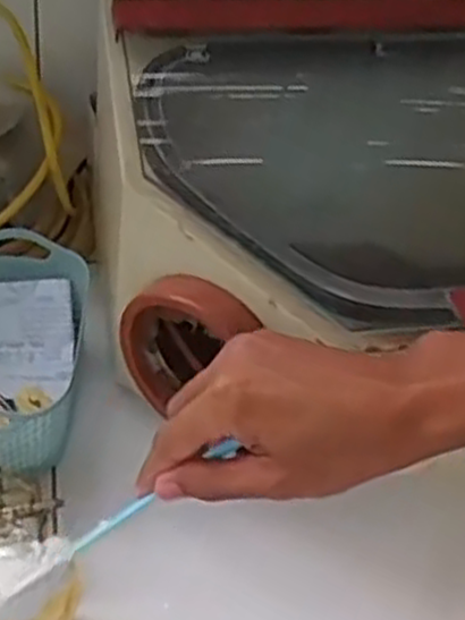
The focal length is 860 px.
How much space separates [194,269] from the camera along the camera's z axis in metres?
0.523

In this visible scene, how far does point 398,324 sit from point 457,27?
253 mm

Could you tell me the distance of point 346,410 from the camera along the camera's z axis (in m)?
0.385

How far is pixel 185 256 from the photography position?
1.711 ft

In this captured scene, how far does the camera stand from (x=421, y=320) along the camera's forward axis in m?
0.492

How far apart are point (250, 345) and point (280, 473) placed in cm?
5.9

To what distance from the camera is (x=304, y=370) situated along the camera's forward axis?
395 mm

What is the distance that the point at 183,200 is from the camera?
50.5cm

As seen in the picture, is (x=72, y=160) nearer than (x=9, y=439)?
No

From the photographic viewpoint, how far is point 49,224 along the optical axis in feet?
2.518

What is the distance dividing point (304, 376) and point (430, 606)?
0.230 metres

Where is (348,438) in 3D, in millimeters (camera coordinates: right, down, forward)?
(50, 55, 385)

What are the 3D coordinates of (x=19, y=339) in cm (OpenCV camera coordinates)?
(-16.4, 2.3, 65.8)

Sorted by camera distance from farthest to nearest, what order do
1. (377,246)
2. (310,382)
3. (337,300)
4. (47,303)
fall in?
(377,246), (47,303), (337,300), (310,382)

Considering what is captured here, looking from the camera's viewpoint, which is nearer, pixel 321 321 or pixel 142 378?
pixel 321 321

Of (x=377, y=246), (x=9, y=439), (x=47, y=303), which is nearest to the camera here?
(x=9, y=439)

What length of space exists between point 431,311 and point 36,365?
309 millimetres

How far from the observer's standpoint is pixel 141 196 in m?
0.520

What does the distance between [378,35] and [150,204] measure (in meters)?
0.211

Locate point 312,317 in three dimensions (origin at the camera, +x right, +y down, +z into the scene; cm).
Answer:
(4.4, 0.4, 49.3)

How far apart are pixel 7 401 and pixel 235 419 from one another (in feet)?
0.928

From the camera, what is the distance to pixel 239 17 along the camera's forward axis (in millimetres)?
578

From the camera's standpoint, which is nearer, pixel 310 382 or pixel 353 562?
pixel 310 382
